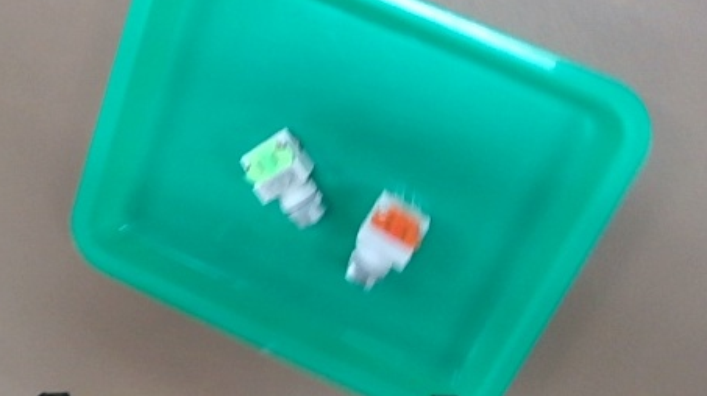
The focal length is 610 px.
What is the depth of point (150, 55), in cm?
41.4
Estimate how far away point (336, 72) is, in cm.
40.9
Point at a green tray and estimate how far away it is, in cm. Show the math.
Position in the image: (252, 39)
Edges: (110, 80), (575, 274)
Apparent span = sqrt((575 - 110)**2 + (274 - 80)**2) = 504 px
Actual span ~ 33.1 cm
Depth = focal length * actual span / apparent span = 610 * 33.1 / 504 = 40.1 cm
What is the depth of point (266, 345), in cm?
44.2
